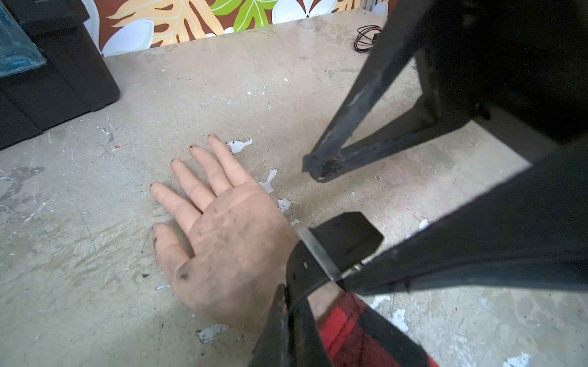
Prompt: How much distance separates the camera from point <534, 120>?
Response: 7.4 cm

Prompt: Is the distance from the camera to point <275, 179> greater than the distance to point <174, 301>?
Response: yes

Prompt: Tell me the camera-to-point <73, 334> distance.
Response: 14.3 cm

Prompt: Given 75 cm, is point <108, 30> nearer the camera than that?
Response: yes

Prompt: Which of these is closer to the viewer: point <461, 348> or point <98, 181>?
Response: point <461, 348>

